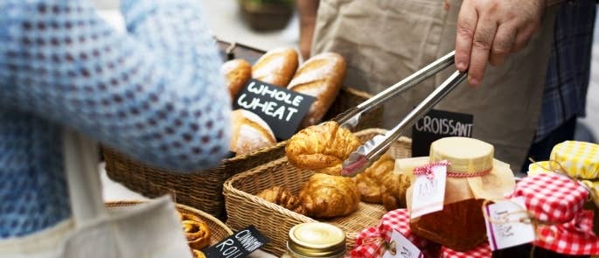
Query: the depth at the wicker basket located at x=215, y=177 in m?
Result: Roughly 1.7 m.
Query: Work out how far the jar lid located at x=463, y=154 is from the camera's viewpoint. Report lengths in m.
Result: Roughly 1.3 m.
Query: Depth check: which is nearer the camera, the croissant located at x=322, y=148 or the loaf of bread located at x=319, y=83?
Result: The croissant.
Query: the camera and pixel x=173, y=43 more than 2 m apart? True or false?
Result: False.
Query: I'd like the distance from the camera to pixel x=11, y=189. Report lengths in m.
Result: Roughly 1.1 m.
